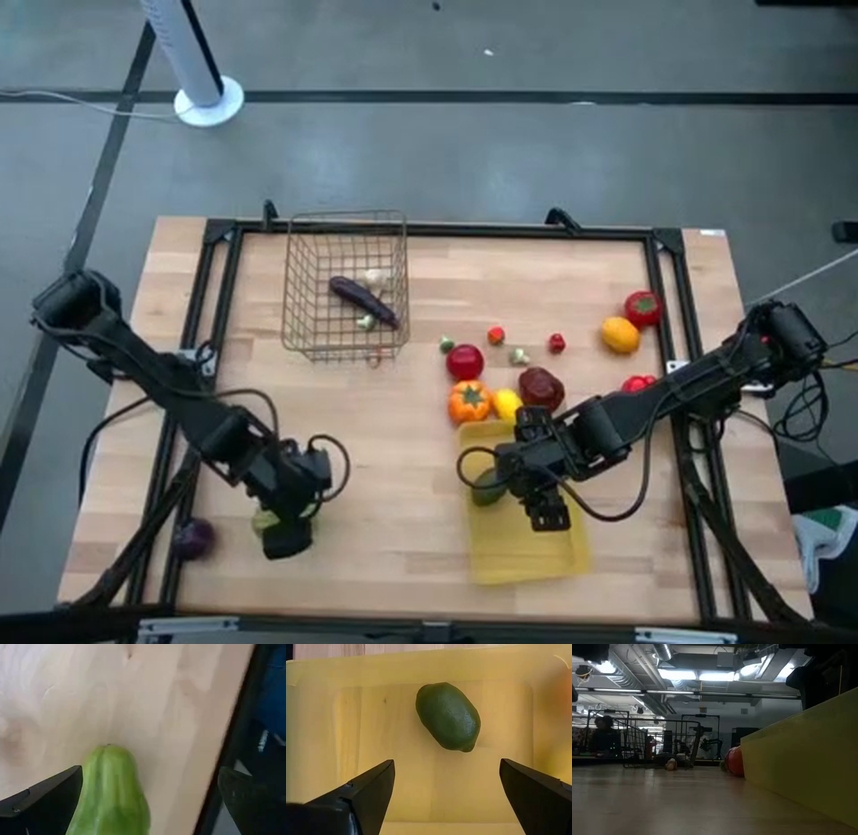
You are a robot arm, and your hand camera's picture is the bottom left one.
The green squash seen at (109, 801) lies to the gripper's left.
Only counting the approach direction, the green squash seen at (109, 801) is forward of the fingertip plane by 0.8 inches.
